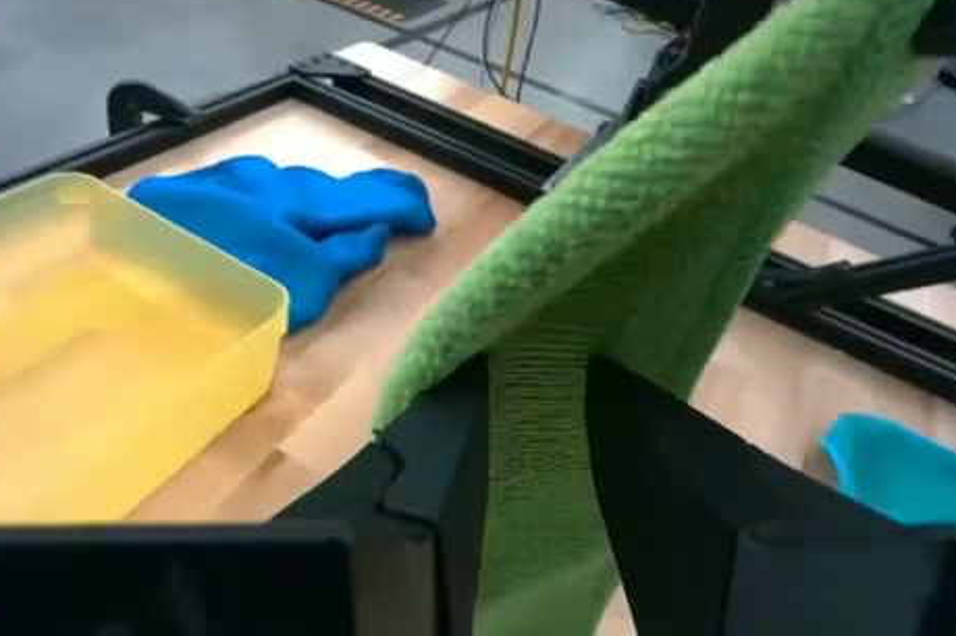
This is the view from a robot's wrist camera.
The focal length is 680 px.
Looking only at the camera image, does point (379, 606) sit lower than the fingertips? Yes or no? Yes.
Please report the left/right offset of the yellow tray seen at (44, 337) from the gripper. 26.8cm to the left.
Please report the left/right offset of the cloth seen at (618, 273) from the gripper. 1.0cm to the right.
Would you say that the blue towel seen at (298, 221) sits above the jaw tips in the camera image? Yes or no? Yes.
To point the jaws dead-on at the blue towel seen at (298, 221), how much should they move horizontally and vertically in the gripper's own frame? 14.2cm to the left, 7.9cm down.
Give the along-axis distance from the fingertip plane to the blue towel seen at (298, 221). 37.5cm.
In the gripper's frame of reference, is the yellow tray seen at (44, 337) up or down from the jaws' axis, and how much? 11.9cm down.
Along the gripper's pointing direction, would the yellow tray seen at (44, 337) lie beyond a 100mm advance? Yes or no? Yes.
